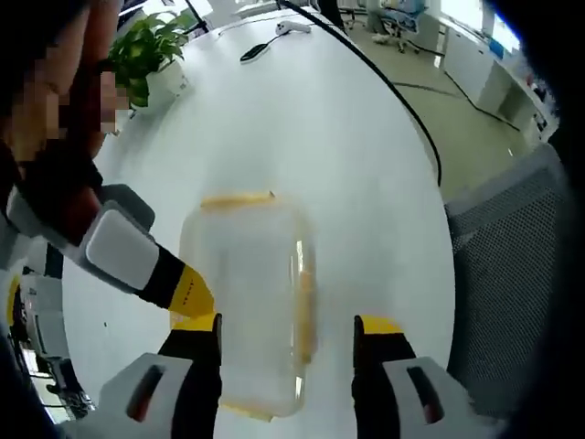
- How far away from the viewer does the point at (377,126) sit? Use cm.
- ~22.8 cm.
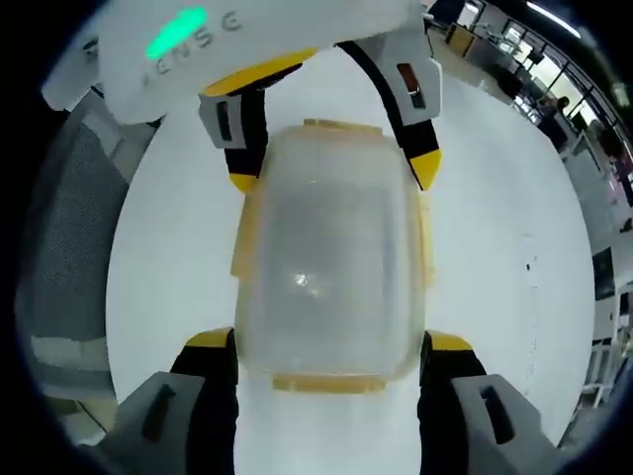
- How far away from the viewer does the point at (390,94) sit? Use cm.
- ~7.4 cm.
